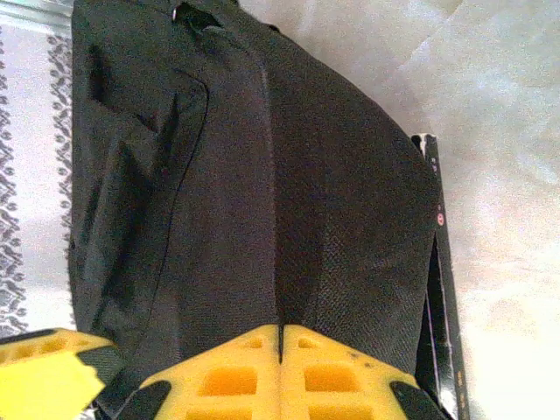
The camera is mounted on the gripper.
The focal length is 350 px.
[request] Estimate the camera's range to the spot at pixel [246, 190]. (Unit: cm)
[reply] Maybe 21.4 centimetres.
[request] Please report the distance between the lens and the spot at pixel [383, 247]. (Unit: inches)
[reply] 5.4 inches or so.
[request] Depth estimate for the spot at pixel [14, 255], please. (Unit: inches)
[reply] That's 22.6 inches.
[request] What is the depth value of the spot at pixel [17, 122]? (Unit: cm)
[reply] Roughly 58.3 centimetres from the viewpoint.
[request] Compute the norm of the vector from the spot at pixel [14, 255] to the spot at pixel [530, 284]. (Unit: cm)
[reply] Roughly 70.4 centimetres in a straight line.
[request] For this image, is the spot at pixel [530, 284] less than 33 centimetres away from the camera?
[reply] Yes
